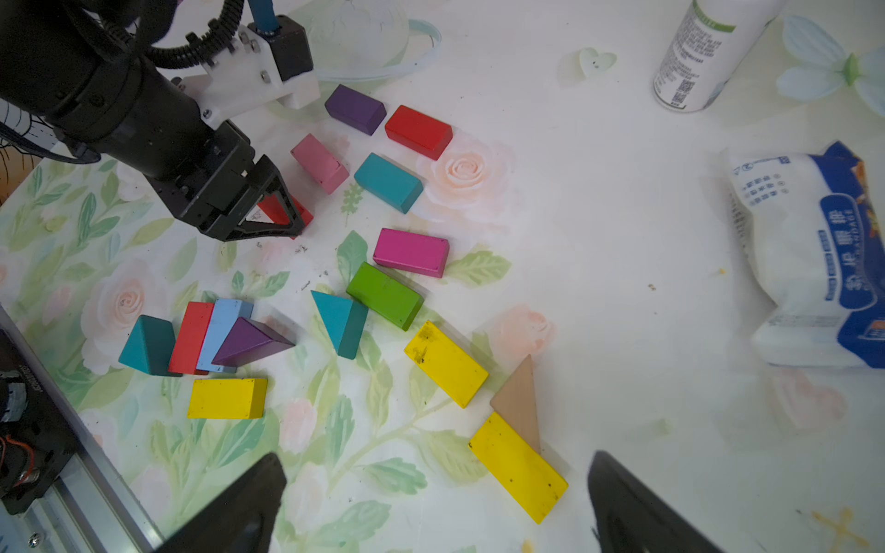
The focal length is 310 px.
What's the offset between my fingertips and the yellow rectangular block at pixel (517, 466), per axis of my own frame, in inches? Use a full sentence.
Answer: Reaching the yellow rectangular block at pixel (517, 466) means the fingers travel 2.1 inches right, 3.8 inches down and 2.7 inches forward.
Tool tip moves 5.1 inches along its heading. Still short of the tan triangle at pixel (519, 402) afterwards? True or false?
Answer: false
Looking at the image, is the tan triangle at pixel (519, 402) situated on the gripper's left or right? Use a full sentence.
Answer: Relative to the end effector, the tan triangle at pixel (519, 402) falls on the right.
